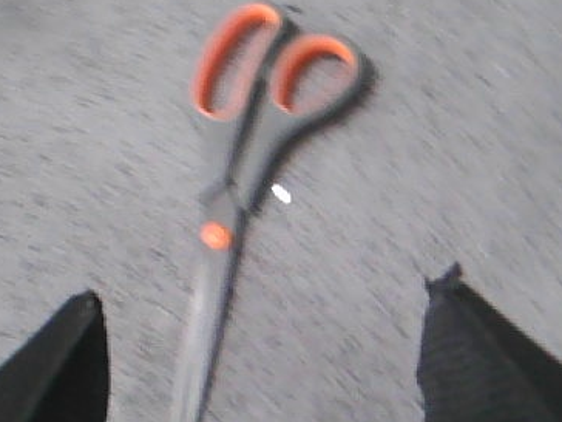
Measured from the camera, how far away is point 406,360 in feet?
0.910

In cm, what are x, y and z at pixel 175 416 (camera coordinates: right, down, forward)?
(-3.8, 7.3, 28.1)

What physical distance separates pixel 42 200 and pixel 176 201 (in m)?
0.062

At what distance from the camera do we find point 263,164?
31.6cm

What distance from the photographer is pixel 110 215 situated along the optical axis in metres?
0.326

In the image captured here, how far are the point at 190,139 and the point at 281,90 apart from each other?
47 millimetres

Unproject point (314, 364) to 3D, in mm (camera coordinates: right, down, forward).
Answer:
(12, 55, 282)

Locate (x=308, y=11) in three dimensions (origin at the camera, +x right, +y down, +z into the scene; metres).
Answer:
(0.013, -0.098, 0.366)

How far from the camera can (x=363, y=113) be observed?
332 mm

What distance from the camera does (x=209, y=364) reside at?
0.939ft

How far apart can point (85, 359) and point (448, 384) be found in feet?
0.159

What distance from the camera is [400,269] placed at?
0.965 ft

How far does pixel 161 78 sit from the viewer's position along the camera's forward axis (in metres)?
0.359

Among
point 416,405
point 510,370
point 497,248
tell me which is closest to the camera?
point 510,370

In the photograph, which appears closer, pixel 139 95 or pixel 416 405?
pixel 416 405

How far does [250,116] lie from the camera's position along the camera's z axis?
32.9 centimetres

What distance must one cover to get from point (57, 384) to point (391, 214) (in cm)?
22.8

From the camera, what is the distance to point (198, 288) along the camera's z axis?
30.1 centimetres

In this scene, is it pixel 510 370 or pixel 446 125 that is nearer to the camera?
pixel 510 370

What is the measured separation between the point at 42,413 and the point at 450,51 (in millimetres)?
292

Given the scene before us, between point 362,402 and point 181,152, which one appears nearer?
point 362,402

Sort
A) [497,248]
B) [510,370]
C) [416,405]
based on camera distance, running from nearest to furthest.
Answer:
[510,370] < [416,405] < [497,248]

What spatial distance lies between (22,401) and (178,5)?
1.062 feet
